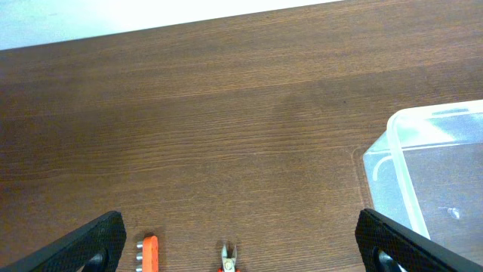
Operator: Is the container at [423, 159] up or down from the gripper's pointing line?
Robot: down
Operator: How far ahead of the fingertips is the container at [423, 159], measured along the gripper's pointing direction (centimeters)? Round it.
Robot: 18 centimetres
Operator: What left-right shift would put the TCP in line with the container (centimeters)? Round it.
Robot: 22 centimetres right
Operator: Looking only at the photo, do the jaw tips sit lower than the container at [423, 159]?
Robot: yes
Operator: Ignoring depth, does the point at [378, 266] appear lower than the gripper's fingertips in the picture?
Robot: yes
